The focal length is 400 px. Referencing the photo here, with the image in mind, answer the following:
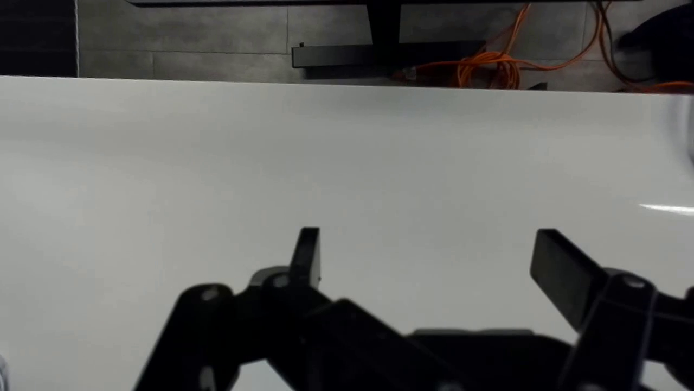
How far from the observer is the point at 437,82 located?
1.143 meters

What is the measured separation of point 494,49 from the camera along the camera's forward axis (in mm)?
1144

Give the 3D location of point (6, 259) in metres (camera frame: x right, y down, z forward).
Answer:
(-0.443, 0.080, 0.515)

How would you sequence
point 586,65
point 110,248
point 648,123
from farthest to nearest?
1. point 586,65
2. point 110,248
3. point 648,123

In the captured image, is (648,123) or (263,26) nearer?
(648,123)

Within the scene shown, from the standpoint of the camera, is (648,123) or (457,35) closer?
(648,123)

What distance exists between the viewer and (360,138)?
45.4 cm

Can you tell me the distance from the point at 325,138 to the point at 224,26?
2.959ft

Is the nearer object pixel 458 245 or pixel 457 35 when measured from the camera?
pixel 458 245

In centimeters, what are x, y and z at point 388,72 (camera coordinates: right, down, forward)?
(11.2, -35.6, 113.4)

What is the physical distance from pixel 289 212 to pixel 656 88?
44.14 inches

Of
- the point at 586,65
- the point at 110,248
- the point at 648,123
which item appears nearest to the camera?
the point at 648,123

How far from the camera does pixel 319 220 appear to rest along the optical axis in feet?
1.536

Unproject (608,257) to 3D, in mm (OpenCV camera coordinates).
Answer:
(283, 65, 435)

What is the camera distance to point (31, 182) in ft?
1.639

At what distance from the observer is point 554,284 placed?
14.2cm

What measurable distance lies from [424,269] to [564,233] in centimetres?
15.8

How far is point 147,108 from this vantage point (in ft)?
1.555

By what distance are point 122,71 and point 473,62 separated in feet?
3.420

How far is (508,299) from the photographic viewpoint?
1.479 feet

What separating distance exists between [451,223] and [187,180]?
1.039 feet

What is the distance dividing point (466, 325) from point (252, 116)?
1.138ft

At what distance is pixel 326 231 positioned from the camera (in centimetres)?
46.9
